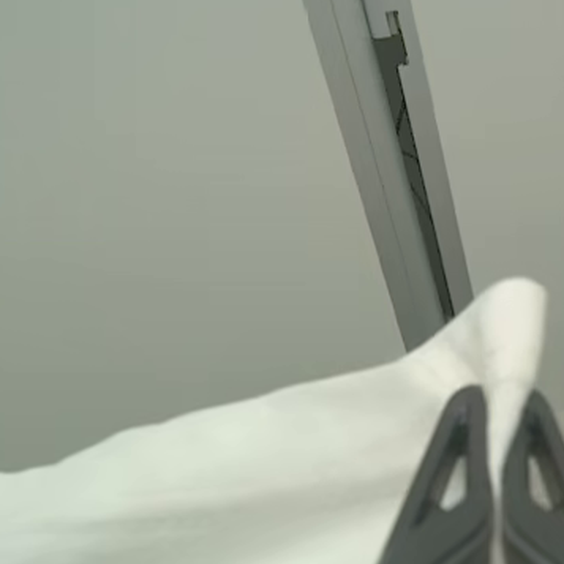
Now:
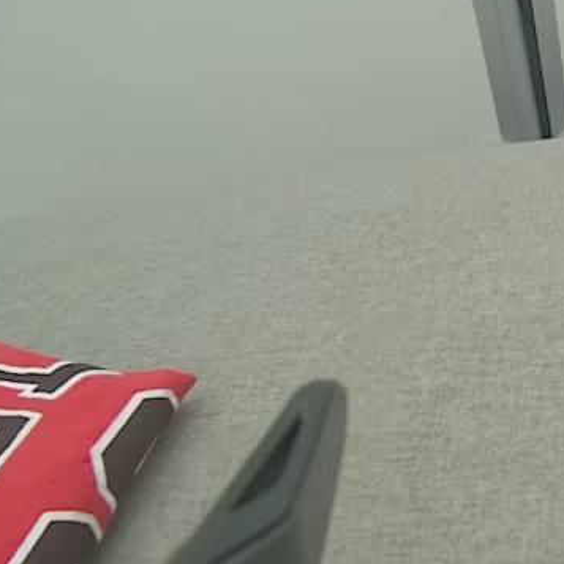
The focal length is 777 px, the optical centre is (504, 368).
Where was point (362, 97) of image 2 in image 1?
[246, 312]
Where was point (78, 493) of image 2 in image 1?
out of view
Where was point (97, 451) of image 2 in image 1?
out of view
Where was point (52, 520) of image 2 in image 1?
out of view
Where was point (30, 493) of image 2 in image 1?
out of view
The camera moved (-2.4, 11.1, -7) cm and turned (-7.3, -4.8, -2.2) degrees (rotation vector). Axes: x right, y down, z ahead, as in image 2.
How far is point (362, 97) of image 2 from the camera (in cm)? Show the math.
Match in image 1: (246, 312)
Lens distortion: small
Corrected for the turn = (246, 312) rotated by (7.3, 4.8, 2.2) degrees = (317, 205)
Disparity in y = 205 − 97 = 108 px
Pixels from centre = 205 − 368 = -163 px
Depth = (focal length × move down − pixels from centre × move ahead) / disparity = (777 × 11.1 − (-163) × (-7)) / 108 = (8624.7 − 1141) / 108 = 7483.7 / 108 = 69.3 cm
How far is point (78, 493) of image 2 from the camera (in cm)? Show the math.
Match in image 1: out of view, so can't triangulate
Depth ≈ 20.1 cm
